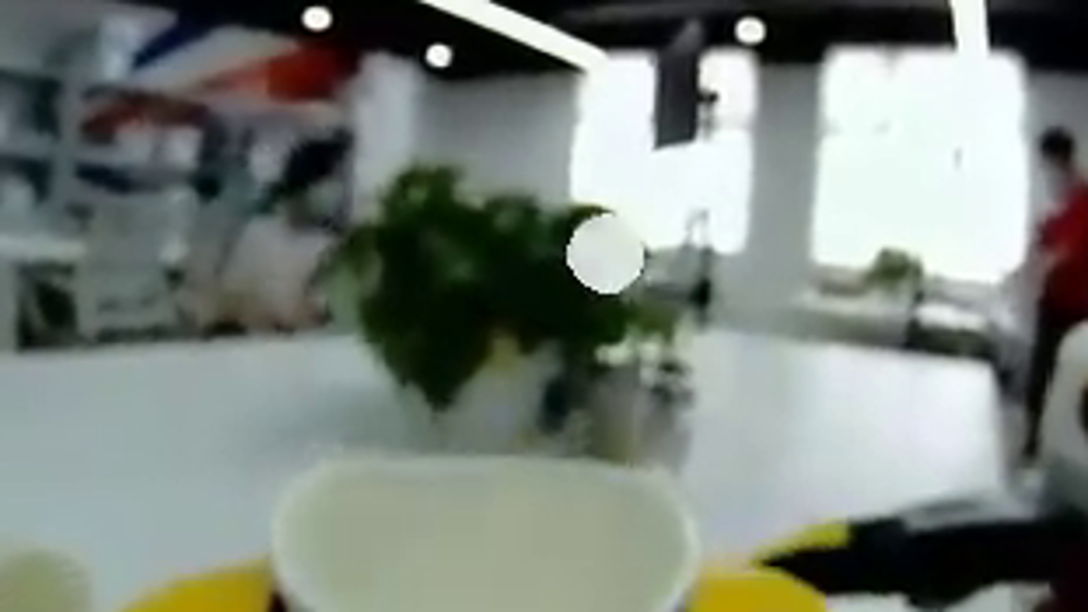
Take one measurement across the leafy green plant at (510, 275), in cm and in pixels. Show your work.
Real size ≈ 28.0 cm
Endpoints: (389, 371), (595, 209)
Size in pixels = √((595 - 389)² + (371 - 209)²) = 262 px
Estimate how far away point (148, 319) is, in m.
2.837
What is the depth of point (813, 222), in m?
5.206
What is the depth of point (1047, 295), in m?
2.603
